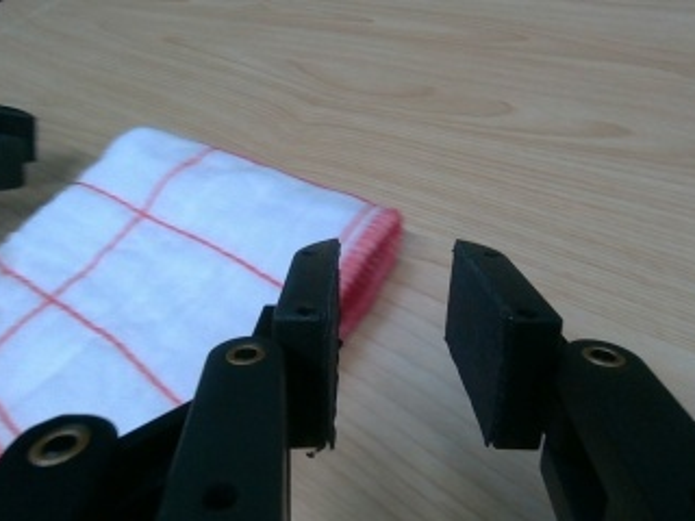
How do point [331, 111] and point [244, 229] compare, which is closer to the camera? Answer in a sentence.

Of the two, point [331, 111] and point [244, 229], the one nearest the camera is point [244, 229].

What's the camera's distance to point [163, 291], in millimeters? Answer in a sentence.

Point [163, 291] lies at roughly 160 mm from the camera.

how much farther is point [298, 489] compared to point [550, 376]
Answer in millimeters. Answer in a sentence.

Compared with point [550, 376], point [298, 489] is farther from the lens by 59 mm.

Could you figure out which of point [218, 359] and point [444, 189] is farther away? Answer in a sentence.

Of point [218, 359] and point [444, 189], the camera is farther from point [444, 189].

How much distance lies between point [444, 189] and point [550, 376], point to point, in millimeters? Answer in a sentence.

The distance from point [444, 189] to point [550, 376] is 131 mm.

